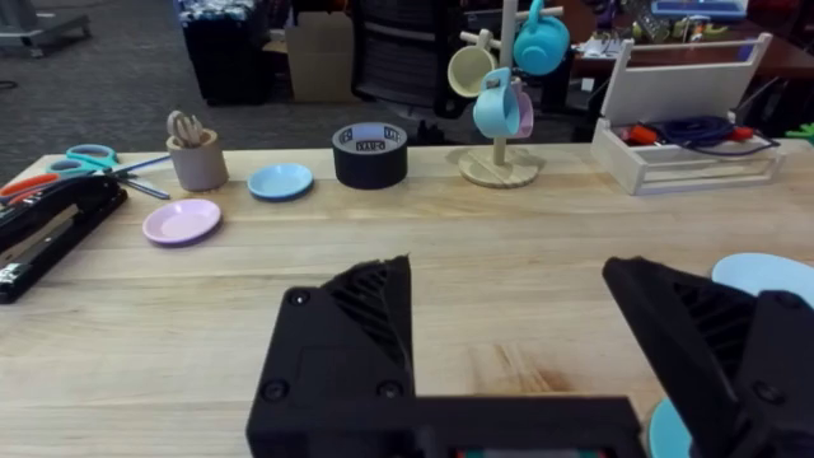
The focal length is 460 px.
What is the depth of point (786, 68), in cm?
124.7
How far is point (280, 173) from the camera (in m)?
0.594
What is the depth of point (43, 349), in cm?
37.8
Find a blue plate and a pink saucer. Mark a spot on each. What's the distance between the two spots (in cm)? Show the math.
Blue plate: pixel (281, 182), depth ≈ 58.0 cm
Pink saucer: pixel (179, 223), depth ≈ 51.2 cm
Offset across the image ≈ 10.8 cm
Depth offset = 58.0 − 51.2 = 6.8 cm
Straight-line distance = √(offset across the image² + depth offset²) = √(10.8² + 6.8²) = 12.8 cm
